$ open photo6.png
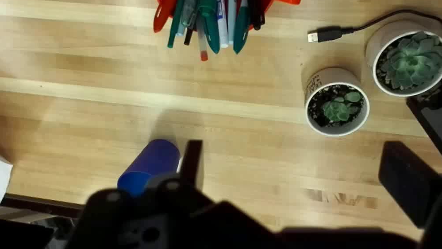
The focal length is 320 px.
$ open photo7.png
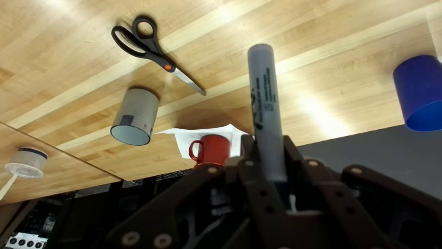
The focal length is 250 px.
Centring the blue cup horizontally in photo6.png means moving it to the right.
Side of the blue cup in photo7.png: right.
